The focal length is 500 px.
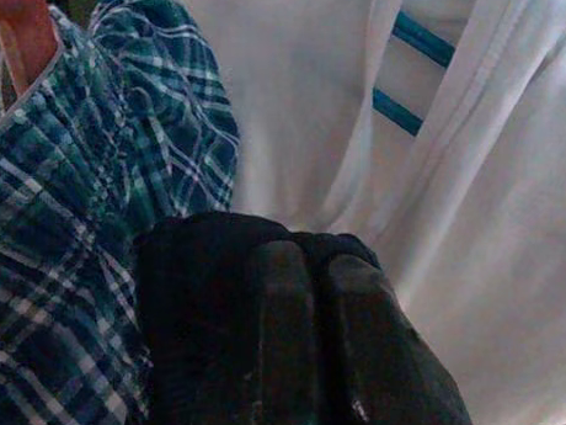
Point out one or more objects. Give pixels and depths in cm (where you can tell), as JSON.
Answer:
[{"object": "white shirt", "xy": [518, 194]}, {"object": "plaid shirt", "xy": [14, 267], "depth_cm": 9.5}]

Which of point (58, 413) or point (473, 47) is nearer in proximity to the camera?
point (58, 413)

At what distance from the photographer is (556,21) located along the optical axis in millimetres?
193

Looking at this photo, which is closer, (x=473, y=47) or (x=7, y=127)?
(x=7, y=127)

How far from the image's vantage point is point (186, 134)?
16.8cm

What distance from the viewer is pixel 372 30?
0.827ft

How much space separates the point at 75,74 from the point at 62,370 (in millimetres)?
66

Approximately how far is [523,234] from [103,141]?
0.622ft

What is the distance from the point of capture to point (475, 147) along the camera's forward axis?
0.221 m

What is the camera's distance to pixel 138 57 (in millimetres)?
162

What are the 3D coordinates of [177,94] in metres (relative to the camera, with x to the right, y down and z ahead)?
(-0.035, -0.039, 0.168)

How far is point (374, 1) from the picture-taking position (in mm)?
246

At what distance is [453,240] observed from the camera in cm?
24.9

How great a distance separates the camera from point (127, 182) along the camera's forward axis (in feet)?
0.423

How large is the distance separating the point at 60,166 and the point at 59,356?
39 mm

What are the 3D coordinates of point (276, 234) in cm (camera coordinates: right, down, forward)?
(-0.1, 0.5, 11.3)

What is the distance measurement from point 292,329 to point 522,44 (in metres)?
0.181

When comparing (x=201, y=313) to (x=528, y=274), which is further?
(x=528, y=274)
